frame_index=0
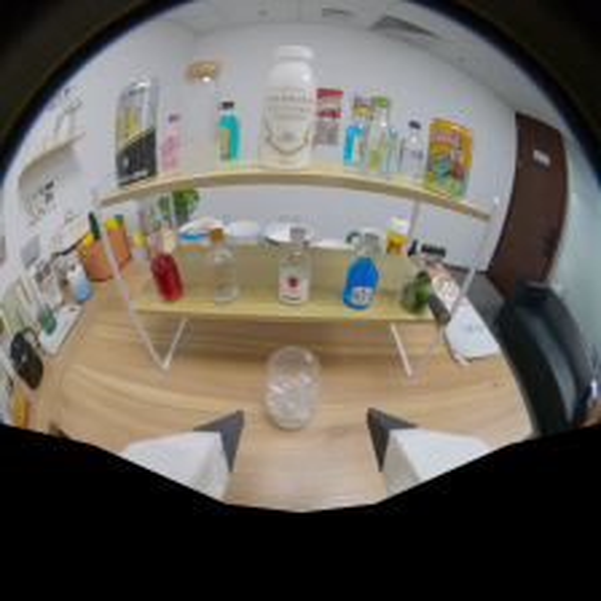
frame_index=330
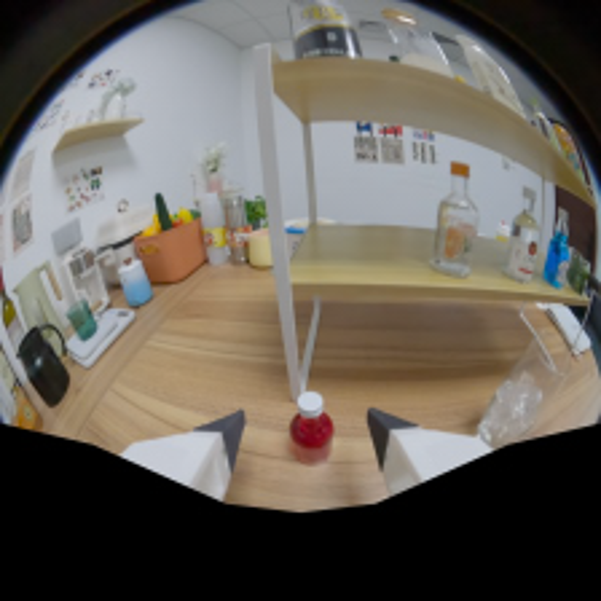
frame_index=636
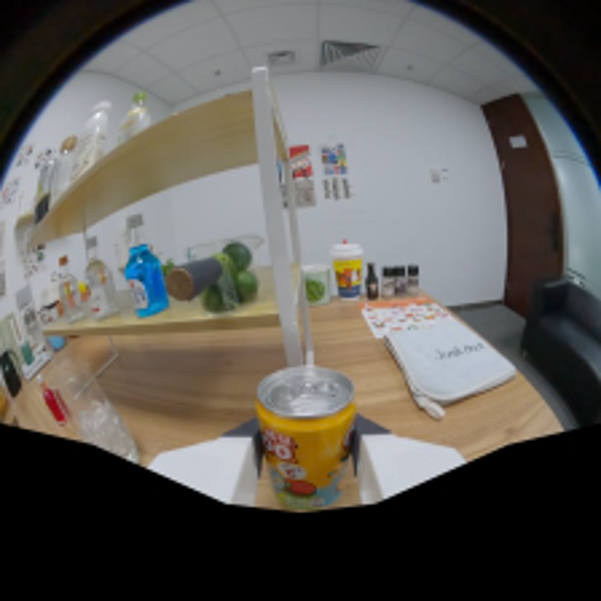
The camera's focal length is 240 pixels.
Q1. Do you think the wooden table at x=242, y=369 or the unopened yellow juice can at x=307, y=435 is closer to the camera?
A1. the unopened yellow juice can

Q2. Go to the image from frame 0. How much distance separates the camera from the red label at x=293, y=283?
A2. ~0.278 m

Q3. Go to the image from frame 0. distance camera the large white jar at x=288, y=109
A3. ~0.153 m

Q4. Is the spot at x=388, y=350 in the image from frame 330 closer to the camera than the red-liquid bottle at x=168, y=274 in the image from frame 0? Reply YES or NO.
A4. NO

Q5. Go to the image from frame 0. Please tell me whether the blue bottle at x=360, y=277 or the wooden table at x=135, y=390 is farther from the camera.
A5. the wooden table

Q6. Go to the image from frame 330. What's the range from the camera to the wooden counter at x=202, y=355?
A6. ~0.340 m

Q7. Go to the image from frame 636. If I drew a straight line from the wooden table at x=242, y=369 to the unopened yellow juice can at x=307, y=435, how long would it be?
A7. ~0.312 m

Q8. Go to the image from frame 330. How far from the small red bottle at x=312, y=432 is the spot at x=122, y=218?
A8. ~0.713 m

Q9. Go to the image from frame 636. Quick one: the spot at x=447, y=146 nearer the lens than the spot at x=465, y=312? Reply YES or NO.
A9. YES

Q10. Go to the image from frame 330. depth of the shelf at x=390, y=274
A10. ~0.176 m

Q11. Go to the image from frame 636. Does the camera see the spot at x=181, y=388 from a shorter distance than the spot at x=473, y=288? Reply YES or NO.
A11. YES

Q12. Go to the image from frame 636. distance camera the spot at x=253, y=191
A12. ~1.794 m

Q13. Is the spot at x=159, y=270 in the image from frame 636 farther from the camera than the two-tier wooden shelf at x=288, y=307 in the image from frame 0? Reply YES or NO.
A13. NO

